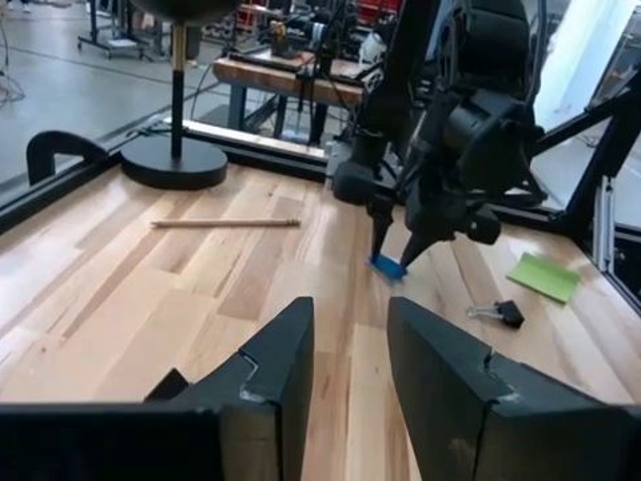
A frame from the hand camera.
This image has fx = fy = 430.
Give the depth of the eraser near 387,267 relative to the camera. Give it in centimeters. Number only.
51.3
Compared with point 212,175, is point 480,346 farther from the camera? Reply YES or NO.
NO
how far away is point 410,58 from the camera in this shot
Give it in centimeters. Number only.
63.9
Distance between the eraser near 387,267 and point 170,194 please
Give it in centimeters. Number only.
31.0
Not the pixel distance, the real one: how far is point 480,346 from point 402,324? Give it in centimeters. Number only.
1.8
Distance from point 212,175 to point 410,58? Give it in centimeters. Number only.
33.8
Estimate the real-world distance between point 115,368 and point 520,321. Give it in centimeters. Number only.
39.4
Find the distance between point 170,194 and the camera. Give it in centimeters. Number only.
58.9
